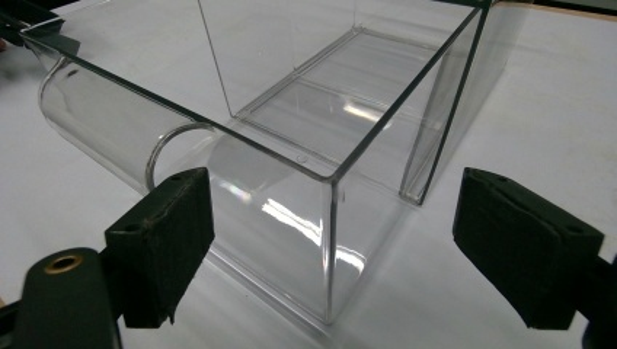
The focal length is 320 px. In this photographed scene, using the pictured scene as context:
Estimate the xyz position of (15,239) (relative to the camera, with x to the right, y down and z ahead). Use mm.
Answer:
(-171, 38, 184)

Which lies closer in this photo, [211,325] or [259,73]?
[211,325]

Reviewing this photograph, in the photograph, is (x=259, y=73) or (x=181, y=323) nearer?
(x=181, y=323)

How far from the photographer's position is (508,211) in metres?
0.07

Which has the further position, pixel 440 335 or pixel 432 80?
pixel 440 335

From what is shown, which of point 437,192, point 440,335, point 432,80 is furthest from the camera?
point 437,192

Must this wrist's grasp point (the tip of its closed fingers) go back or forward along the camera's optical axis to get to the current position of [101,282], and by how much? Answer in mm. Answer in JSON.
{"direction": "back", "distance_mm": 57}

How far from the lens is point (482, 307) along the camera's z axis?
0.472 feet

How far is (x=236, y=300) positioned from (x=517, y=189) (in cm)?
12.7

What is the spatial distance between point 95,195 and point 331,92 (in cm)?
18.5

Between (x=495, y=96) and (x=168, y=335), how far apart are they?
0.896 feet

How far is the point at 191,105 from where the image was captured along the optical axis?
10.22 inches

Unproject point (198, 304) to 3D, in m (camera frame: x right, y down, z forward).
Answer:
(-0.053, 0.063, 0.152)

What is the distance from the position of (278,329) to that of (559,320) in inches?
4.24

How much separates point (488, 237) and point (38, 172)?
27.3 centimetres

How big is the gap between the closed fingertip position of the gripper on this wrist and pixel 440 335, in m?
0.08

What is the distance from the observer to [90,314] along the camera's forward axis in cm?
4.9

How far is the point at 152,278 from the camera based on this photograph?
6.5 cm

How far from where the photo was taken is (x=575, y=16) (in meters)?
0.34

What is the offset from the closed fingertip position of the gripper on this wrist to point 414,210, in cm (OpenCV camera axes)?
(5.2, 1.4, 6.9)

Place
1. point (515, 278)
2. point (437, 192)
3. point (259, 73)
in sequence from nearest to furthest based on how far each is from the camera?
point (515, 278), point (437, 192), point (259, 73)

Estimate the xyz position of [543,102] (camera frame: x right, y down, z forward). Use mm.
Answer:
(181, -55, 242)

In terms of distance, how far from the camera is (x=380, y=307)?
0.480ft

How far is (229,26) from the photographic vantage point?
196 mm

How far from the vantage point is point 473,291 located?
5.87 inches

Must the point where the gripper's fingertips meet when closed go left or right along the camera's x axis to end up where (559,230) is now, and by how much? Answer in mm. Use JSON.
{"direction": "right", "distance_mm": 43}
